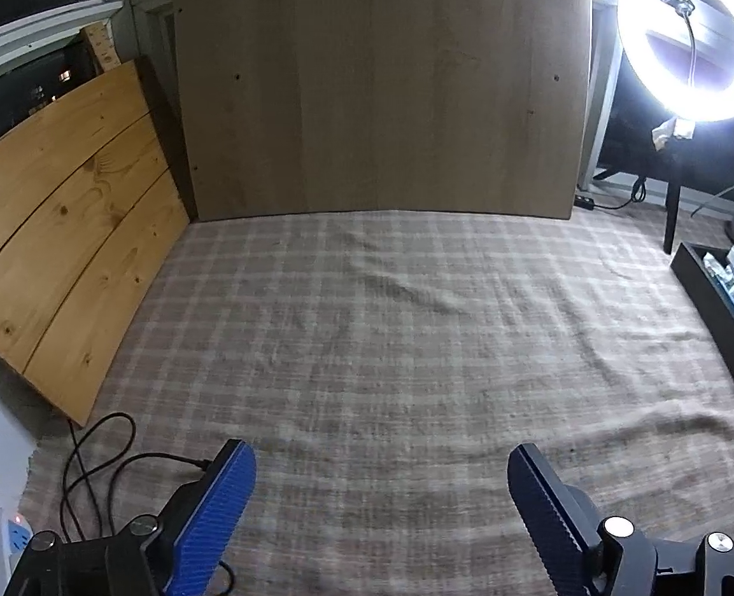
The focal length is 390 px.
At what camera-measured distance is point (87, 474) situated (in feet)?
0.96

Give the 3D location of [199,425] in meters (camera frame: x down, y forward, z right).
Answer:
(0.118, 0.337, -0.161)

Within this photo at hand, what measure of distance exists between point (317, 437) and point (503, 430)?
166mm

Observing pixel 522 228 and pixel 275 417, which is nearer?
pixel 275 417

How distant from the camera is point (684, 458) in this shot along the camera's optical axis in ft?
0.90

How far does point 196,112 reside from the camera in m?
0.47

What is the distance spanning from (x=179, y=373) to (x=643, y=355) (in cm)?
51.5

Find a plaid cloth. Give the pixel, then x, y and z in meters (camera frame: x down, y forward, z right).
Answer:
(379, 349), at (0.051, 0.390, 0.013)

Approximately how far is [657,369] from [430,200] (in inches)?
15.22

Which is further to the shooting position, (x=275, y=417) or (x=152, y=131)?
(x=152, y=131)

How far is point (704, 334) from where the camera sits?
0.37 meters

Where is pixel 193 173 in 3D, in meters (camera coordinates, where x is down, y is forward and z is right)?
(-0.194, 0.538, -0.263)

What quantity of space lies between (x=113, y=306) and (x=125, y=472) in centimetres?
20.6

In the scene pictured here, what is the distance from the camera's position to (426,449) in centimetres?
31.2

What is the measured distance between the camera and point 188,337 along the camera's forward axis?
16.45 inches

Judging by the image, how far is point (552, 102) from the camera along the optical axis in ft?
1.51

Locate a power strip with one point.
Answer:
(4,546)

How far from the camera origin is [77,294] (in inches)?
13.71
